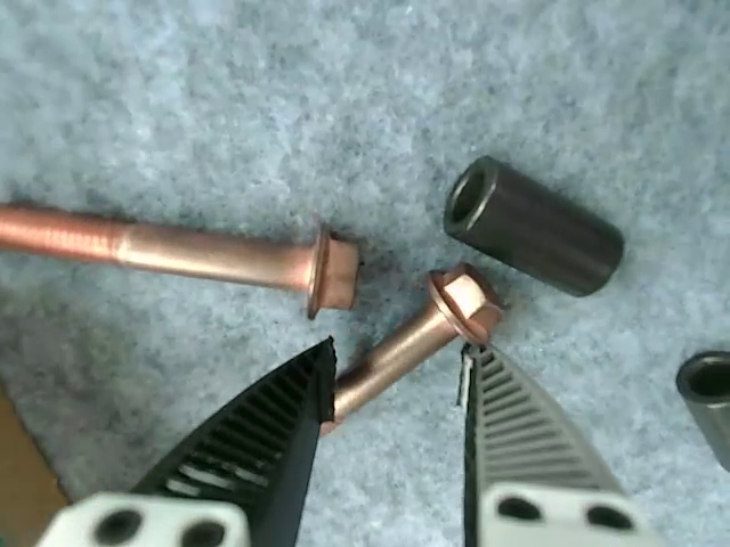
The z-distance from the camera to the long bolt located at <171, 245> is 4.2 in.
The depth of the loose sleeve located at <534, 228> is 4.1 in.
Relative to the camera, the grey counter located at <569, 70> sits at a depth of 4.1 in.
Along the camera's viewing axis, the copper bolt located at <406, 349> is 4.7 in out.
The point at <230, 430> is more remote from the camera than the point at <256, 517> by 0.8 in.
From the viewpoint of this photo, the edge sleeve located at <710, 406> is 5.1 in away.
